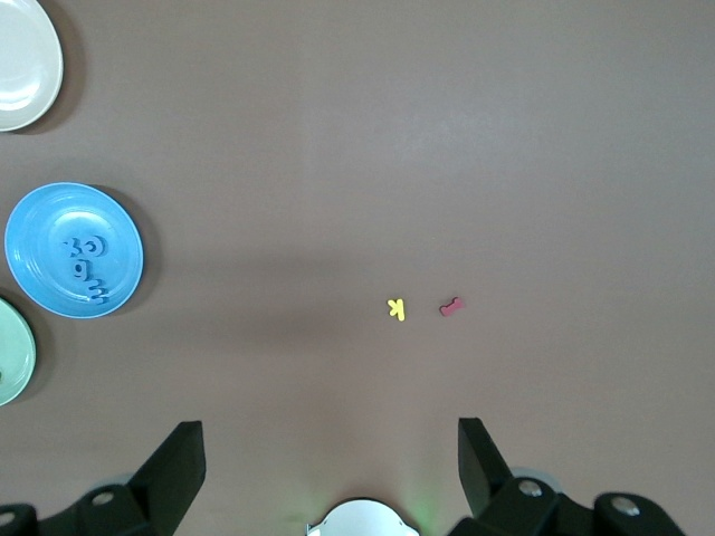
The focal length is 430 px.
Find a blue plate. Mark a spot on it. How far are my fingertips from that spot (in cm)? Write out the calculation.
Where the fingertips would meet: at (331, 427), depth ≈ 16.4 cm
Blue plate: at (35, 225), depth ≈ 61.8 cm
Ahead = object depth − fingertip depth = 61.8 − 16.4 = 45.4 cm
Right of the fingertips ≈ -45.8 cm
Down from the fingertips ≈ -12.5 cm
Distance = √(ahead² + right² + down²) = √(45.4² + (-45.8)² + (-12.5)²) = 65.7 cm
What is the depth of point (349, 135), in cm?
60.3
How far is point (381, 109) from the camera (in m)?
0.59
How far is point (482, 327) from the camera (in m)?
0.66
